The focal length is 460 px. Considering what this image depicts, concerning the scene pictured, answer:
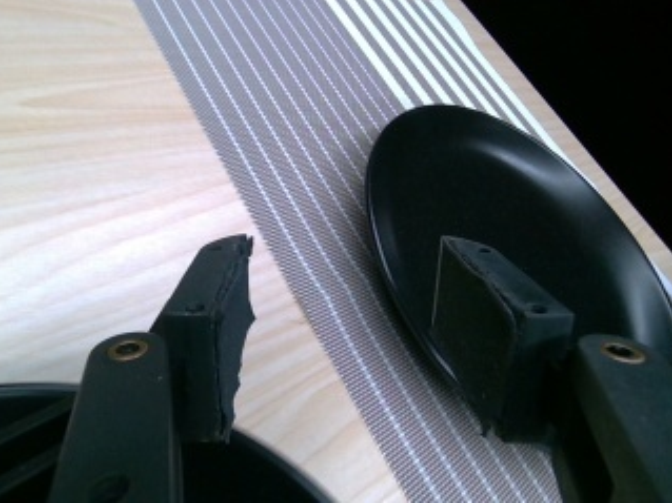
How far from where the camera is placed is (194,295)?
0.267 feet

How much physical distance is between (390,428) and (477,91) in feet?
0.96

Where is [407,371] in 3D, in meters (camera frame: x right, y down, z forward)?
(0.032, 0.055, 0.210)

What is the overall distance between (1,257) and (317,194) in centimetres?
14.2

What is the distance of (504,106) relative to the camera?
1.281 feet

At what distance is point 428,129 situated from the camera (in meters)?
0.28

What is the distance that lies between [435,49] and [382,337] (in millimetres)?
279

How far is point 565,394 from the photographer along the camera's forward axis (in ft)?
0.24

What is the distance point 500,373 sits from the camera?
3.12 inches

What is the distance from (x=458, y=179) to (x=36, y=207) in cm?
22.7

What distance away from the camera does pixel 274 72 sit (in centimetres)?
27.4

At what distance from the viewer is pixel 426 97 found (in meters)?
0.34

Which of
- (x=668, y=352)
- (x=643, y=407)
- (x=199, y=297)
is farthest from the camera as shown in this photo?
(x=668, y=352)

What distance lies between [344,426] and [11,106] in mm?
193

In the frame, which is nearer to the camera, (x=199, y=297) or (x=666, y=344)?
(x=199, y=297)

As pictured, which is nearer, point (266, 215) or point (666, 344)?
point (266, 215)

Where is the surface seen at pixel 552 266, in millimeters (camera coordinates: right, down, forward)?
(133, 9, 290)

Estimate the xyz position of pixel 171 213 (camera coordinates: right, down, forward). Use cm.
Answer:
(-7.1, -1.6, 19.4)

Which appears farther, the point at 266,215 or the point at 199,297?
the point at 266,215

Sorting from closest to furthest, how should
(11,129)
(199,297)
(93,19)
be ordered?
(199,297) < (11,129) < (93,19)

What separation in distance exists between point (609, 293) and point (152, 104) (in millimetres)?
283

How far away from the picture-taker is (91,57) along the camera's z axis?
216 millimetres

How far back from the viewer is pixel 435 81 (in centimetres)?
35.8
